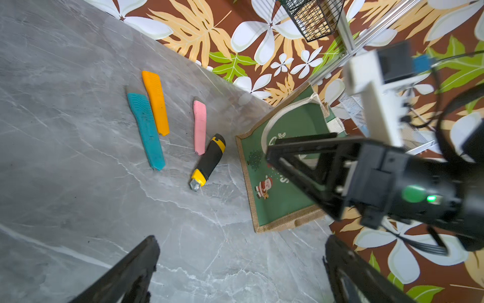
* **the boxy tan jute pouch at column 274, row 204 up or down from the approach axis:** Down
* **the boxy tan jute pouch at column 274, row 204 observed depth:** 14.8 inches
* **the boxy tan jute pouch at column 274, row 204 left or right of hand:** Right
